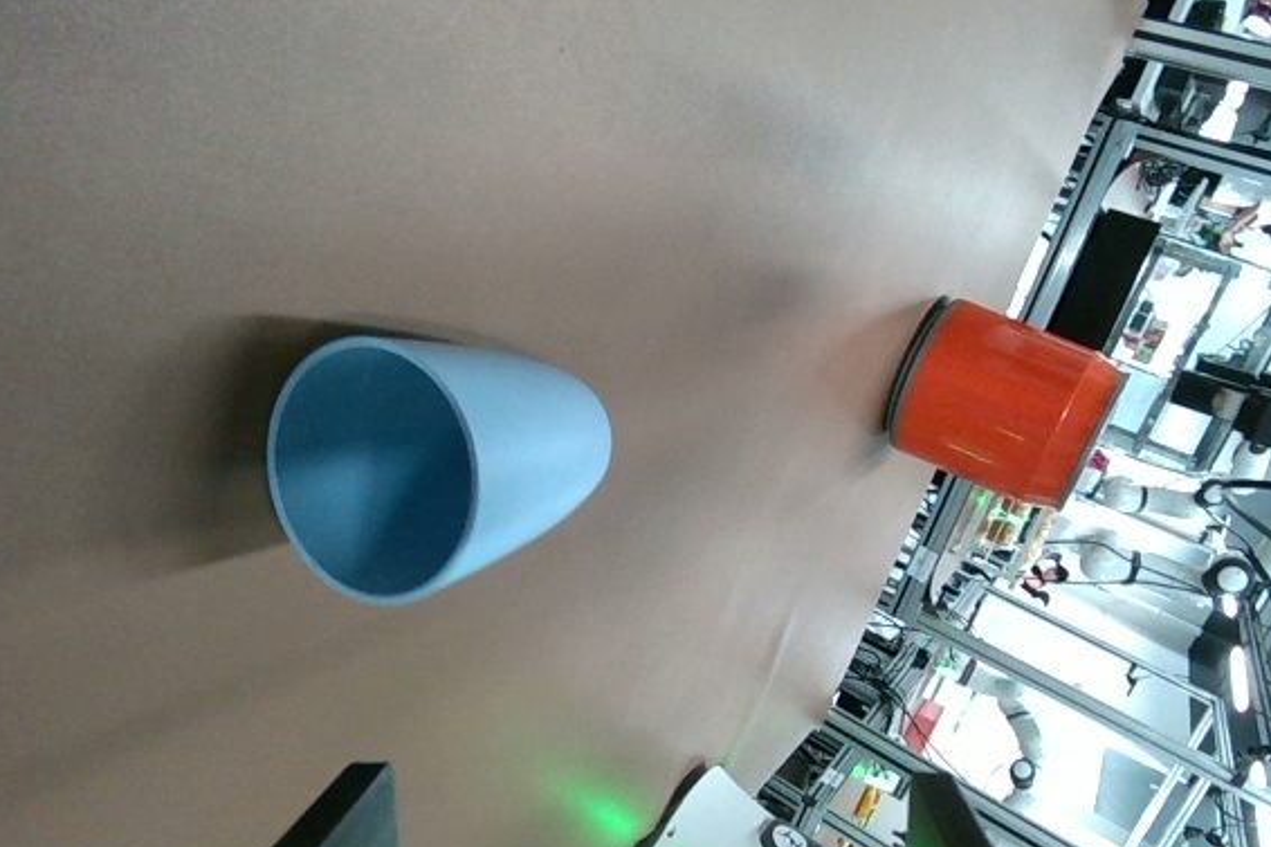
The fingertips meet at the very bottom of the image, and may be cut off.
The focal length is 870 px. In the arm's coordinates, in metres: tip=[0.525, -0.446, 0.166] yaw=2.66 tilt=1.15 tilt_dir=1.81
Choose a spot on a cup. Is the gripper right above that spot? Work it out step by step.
Cup: at (432, 470)
Where the gripper would land: (135, 468)
Error right in the picture ~ 0.078 m
Error up in the picture ~ -0.069 m
Picture right, in the arm's axes = (cos(yaw), sin(yaw)) = (cos(2.66), sin(2.66)) = (-0.886, 0.463)
Picture up, in the arm's axes = (-sin(yaw), cos(yaw)) = (-0.463, -0.886)
Move = error right * picture right + error up * picture up = 0.078 * (-0.886, 0.463) + (-0.069) * (-0.463, -0.886) = (-0.037, 0.097) m
New position = tip + move = (0.525, -0.446) + (-0.037, 0.097) = (0.488, -0.349) m
Distance to move = sqrt((-0.037)**2 + 0.097**2) = 0.104 m
Lined up (within 0.02 m)? 0.104 >= 0.02, so no
